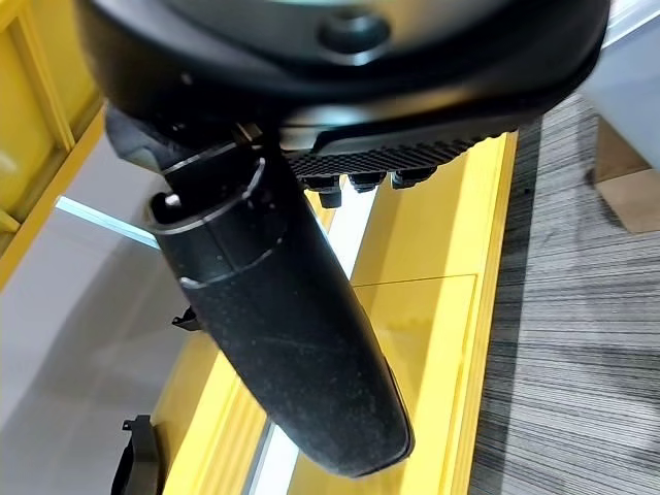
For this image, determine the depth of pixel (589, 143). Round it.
71 cm.
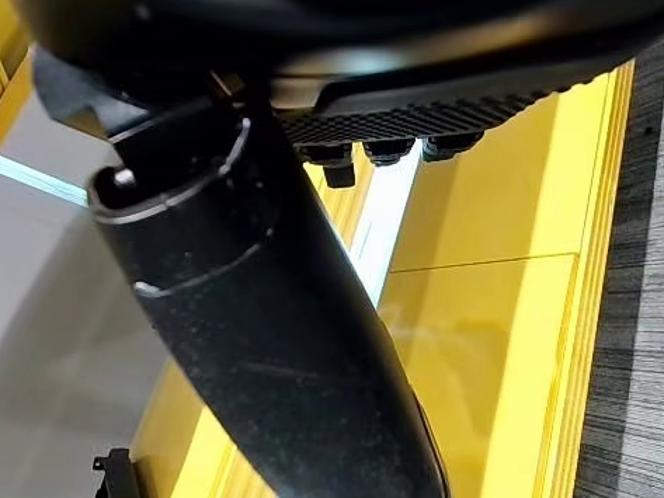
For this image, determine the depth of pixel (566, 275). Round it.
56 cm.
